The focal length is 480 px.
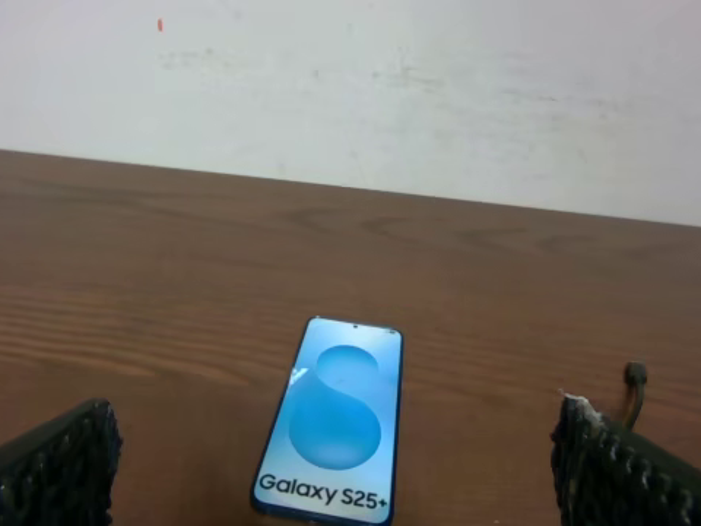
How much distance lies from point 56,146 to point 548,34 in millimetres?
599

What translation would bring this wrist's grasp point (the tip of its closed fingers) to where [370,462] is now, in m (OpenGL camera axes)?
(0.013, -0.077, -0.169)

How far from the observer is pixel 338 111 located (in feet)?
1.853

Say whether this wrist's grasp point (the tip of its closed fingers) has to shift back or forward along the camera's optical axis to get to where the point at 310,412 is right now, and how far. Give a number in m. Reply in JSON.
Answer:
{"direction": "forward", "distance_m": 0.194}

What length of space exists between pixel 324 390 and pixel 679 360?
30.1 centimetres

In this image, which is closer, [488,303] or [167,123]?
[488,303]

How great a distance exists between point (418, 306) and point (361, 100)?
0.275 metres

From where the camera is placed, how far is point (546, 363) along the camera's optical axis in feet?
1.210

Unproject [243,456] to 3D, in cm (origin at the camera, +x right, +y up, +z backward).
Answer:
(-6.1, -11.0, -26.8)

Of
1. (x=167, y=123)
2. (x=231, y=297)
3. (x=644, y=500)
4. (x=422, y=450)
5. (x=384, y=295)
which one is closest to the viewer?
(x=644, y=500)

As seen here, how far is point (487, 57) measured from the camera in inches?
21.10

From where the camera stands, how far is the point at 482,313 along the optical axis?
413mm

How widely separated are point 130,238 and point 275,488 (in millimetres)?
298

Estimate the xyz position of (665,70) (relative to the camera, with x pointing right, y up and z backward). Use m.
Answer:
(0.364, 0.222, -0.547)

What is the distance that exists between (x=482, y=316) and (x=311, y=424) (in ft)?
0.634

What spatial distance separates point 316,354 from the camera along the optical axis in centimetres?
33.2

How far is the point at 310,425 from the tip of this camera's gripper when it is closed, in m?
0.197

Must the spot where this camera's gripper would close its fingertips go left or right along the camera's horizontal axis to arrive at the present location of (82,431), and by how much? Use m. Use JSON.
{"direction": "left", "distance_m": 0.047}

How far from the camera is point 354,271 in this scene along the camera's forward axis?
17.54 inches

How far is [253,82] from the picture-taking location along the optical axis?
54.6cm

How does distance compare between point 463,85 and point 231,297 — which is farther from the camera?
point 463,85

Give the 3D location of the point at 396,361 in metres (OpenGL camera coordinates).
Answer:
(0.032, -0.069, -0.335)

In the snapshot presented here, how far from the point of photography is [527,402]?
1.082 ft

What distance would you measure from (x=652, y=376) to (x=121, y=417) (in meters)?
0.382

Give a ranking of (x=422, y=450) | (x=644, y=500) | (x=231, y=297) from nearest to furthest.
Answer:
(x=644, y=500), (x=422, y=450), (x=231, y=297)

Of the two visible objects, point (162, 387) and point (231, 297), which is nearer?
point (162, 387)

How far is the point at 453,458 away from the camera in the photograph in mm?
284
